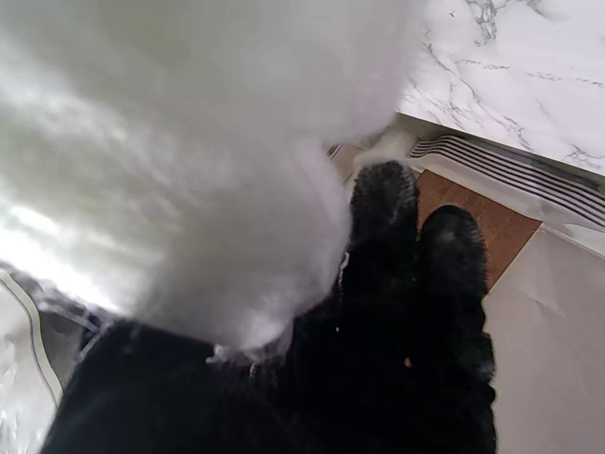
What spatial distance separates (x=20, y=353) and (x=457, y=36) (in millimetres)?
1132

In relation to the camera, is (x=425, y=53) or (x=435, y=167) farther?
(x=435, y=167)

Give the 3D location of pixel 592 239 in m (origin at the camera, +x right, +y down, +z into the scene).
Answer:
(0.317, 0.014, 0.393)

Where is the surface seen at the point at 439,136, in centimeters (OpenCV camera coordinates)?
(19.2, -12.7, 50.1)

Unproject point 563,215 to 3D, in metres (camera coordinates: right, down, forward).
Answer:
(0.296, -0.012, 0.408)

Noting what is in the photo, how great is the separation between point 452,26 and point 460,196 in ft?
0.74

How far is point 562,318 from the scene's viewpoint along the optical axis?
1.276 feet

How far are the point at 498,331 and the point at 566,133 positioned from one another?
22.3cm

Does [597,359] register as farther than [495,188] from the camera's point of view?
No

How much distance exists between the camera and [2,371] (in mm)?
862

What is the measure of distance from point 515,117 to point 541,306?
0.21 metres

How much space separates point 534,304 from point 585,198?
13.2 centimetres

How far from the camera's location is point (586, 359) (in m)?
0.37

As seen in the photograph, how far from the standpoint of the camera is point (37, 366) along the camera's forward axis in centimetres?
78.4

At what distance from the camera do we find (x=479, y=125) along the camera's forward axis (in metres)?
0.41

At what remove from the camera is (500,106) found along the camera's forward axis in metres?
0.36

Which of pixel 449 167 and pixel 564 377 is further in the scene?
pixel 449 167

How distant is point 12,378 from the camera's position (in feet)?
2.72

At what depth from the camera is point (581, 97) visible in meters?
0.29

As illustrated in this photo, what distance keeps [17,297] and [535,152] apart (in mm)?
1229

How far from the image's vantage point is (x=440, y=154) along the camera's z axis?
1.620 feet

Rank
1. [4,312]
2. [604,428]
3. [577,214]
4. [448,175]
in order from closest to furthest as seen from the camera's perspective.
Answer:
1. [604,428]
2. [577,214]
3. [448,175]
4. [4,312]

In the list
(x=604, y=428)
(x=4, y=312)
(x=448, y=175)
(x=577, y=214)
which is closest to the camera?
(x=604, y=428)
